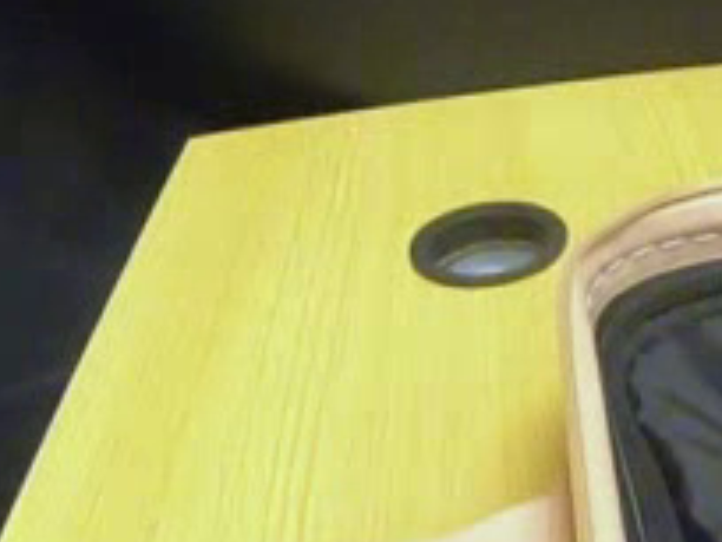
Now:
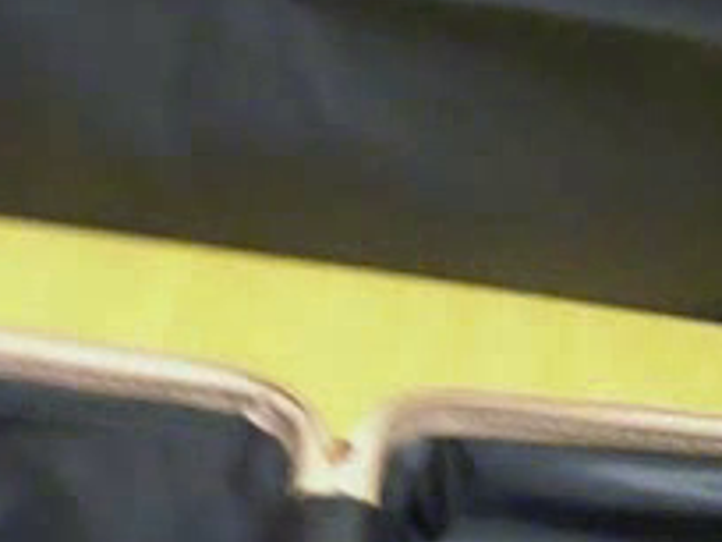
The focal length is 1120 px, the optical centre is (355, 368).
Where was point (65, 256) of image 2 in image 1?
[665, 108]
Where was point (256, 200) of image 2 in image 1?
out of view
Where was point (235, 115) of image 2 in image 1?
out of view
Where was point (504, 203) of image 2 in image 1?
out of view
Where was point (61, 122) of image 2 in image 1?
out of view
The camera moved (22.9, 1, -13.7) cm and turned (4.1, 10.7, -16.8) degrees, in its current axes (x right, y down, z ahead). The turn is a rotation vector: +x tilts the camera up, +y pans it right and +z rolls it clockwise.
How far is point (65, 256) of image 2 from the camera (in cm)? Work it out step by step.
In image 1: (665, 108)
Lens distortion: too large to triangulate
Estimated depth ~ 59.9 cm
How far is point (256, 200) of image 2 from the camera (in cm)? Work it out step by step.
In image 1: out of view, so can't triangulate
Estimated depth ~ 60.1 cm
